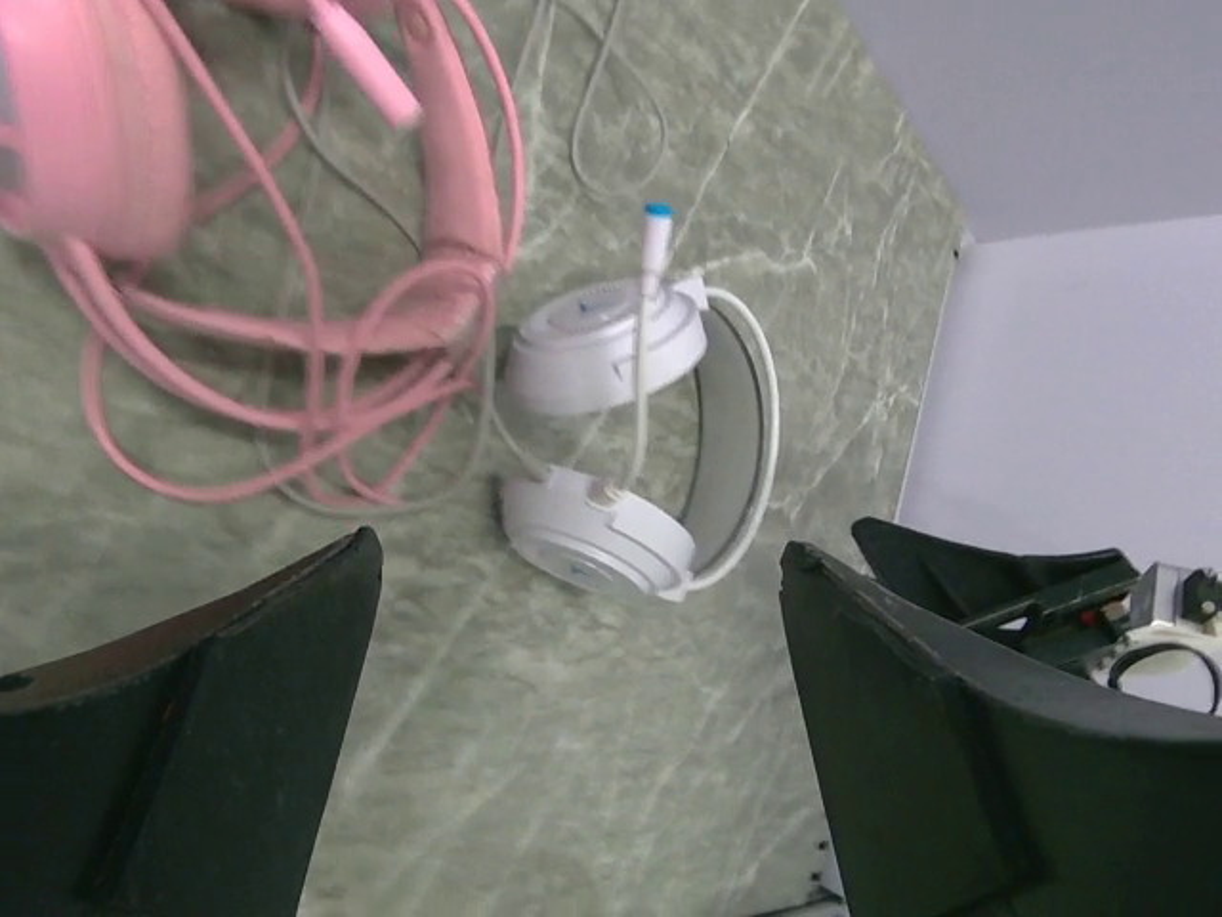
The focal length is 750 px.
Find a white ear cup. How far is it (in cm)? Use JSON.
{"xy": [608, 543], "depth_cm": 32.8}
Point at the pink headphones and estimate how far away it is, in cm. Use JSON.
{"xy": [96, 134], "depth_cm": 17.8}
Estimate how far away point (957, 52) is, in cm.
59.4
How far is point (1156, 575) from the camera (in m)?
0.375
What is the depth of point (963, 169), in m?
0.727
